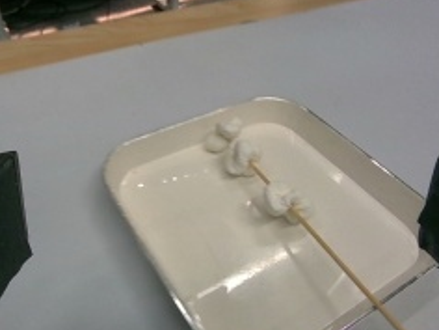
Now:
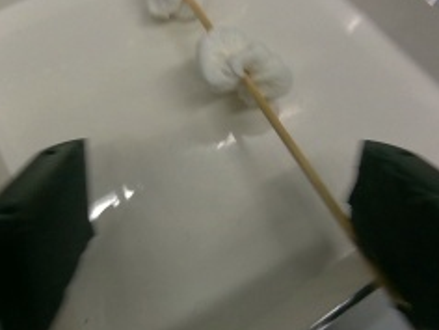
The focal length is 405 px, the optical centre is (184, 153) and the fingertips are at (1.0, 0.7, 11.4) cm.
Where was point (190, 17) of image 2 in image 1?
[251, 175]
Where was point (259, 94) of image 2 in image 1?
[300, 215]
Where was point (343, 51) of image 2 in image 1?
[336, 193]
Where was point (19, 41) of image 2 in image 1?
[151, 185]
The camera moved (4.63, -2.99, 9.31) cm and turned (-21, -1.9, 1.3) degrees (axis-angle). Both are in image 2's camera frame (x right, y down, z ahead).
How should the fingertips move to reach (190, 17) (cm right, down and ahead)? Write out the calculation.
In image 1: (251, 175)
Lens distortion: small
Without the rotation = (251, 175) rotated by (21, 1.9, -1.3) degrees = (268, 20)
Shift in x = 268 - 190 = 78 px
Pixels from centre = 268 - 184 = 84 px
Depth = (focal length × move right - pixels from centre × move ahead) / shift = (405 × 4.63 - 84 × 9.31) / 78 = (1875.15 - 782.04) / 78 = 1093.11 / 78 = 14.0 cm
Right of the camera = (x - centre x) × depth / focal length = (190 - 184) × 14.0 / 405 = 0.2 cm
Down from the camera = (y - centre y) × depth / focal length = (17 - 153) × 14.0 / 405 = -4.7 cm
Offset = (right, down, depth) - fingertips = (0.2, -4.7, 14.0) - (1.0, 0.7, 11.4) = (-0.8, -5.4, 2.6) cm
Between the fingers? no
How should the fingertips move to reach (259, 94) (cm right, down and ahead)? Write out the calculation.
In image 1: (300, 215)
Lens distortion: small
Without the rotation = (300, 215) rotated by (21, 1.9, -1.3) degrees = (316, 62)
Shift in x = 316 - 259 = 57 px
Pixels from centre = 316 - 184 = 132 px
Depth = (focal length × move right - pixels from centre × move ahead) / shift = (405 × 4.63 - 132 × 9.31) / 57 = (1875.15 - 1228.92) / 57 = 646.23 / 57 = 11.3 cm
Right of the camera = (x - centre x) × depth / focal length = (259 - 184) × 11.3 / 405 = 2.1 cm
Down from the camera = (y - centre y) × depth / focal length = (94 - 153) × 11.3 / 405 = -1.6 cm
Offset = (right, down, depth) - fingertips = (2.1, -1.6, 11.3) - (1.0, 0.7, 11.4) = (1.1, -2.3, -0.1) cm
Between the fingers? no
